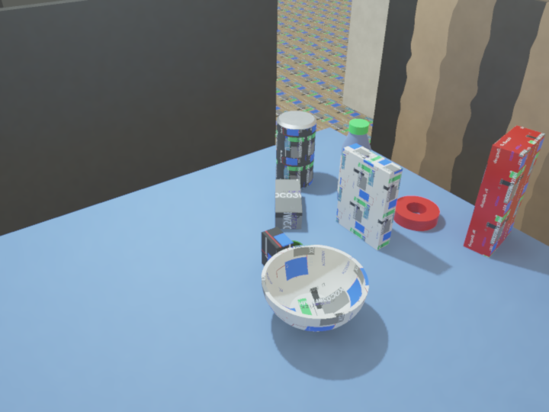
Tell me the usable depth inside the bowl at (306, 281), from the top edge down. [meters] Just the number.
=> 0.052
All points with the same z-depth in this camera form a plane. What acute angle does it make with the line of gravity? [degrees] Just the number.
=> 35
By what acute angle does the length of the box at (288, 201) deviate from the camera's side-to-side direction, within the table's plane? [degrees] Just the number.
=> 90
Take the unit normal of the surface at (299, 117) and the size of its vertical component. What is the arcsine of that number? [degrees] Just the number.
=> 90
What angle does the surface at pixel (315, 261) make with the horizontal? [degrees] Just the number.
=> 67
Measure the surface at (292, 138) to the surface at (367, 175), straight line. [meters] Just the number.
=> 0.164
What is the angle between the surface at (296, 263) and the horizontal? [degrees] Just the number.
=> 65
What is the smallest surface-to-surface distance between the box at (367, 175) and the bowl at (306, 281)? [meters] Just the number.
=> 0.095
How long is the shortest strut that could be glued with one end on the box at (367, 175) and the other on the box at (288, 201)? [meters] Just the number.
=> 0.055
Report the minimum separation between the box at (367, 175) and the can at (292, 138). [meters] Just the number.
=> 0.101
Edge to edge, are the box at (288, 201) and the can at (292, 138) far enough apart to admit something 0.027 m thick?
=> nope
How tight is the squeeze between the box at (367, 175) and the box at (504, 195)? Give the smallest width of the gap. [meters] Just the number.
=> 0.110
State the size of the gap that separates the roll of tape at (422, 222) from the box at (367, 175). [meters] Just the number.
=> 0.049
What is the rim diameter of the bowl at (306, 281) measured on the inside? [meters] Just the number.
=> 0.120
